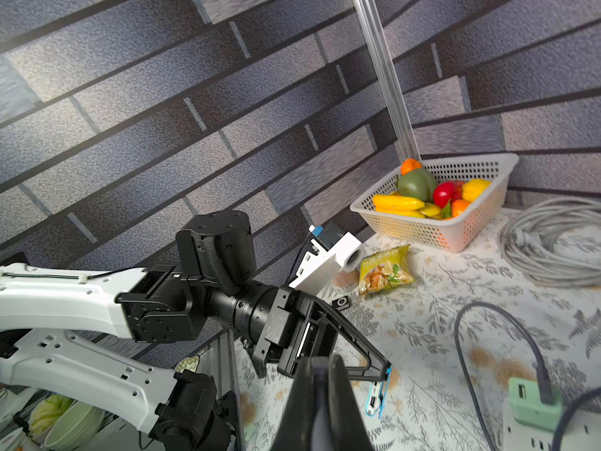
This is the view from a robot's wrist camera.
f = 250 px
> How much distance separates the camera from the surface at x=399, y=330 in mm? Tell me briefly.
Approximately 456 millimeters.
> Which is farther out, the surface at x=181, y=271 or the surface at x=388, y=26? Tell me briefly.
the surface at x=388, y=26
> At what distance from the camera does the surface at x=141, y=109 appear in mm? Tell me briefly.
Close to 577 millimeters.
> I'd like the distance from the camera to the surface at x=499, y=161. Measure in mm. Tell me briefly.
It's about 555 millimeters away.
> Measure the surface at x=399, y=330 to the surface at x=499, y=161, straight line. Measure in mm. Tell me briefly.
Best guess: 436 millimeters.
> Give the depth of the surface at x=456, y=104 relative to the camera. Measure in mm. Tell me briefly.
601 millimeters from the camera.
